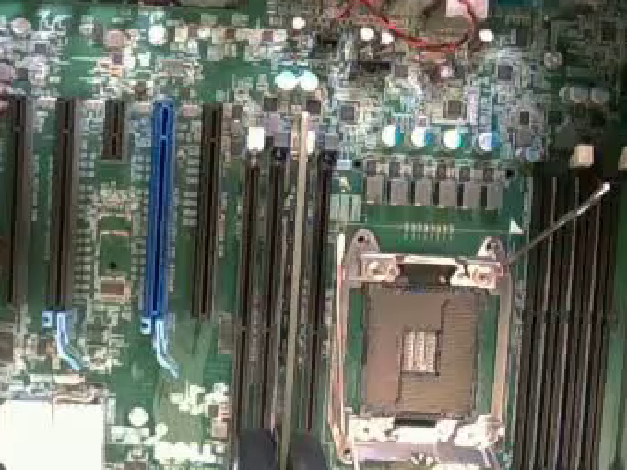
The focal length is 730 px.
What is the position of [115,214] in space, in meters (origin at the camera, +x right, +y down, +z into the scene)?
(-0.083, -0.009, 0.296)

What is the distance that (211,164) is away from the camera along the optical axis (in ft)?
0.975

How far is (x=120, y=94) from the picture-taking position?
0.967ft

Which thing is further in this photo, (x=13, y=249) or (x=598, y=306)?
(x=598, y=306)

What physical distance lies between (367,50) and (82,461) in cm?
20.9

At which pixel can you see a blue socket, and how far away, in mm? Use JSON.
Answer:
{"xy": [161, 222], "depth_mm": 292}

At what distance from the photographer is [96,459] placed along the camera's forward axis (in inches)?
11.59

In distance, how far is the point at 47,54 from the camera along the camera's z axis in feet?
0.950

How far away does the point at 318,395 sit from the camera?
1.016ft

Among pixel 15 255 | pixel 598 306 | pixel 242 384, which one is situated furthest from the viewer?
pixel 598 306

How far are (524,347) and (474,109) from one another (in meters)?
0.104

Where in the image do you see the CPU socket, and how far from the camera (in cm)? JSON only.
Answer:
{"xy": [423, 347], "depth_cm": 31.7}

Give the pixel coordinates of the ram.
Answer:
[290,277]

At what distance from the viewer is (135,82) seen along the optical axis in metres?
0.296

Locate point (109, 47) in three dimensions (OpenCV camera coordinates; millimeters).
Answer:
(-84, -78, 293)

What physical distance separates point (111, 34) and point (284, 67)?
0.073 meters

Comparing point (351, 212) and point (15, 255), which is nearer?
point (15, 255)

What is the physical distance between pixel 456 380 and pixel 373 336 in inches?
1.61

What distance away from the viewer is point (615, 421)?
33.1 centimetres

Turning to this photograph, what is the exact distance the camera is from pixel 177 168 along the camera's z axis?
11.79 inches
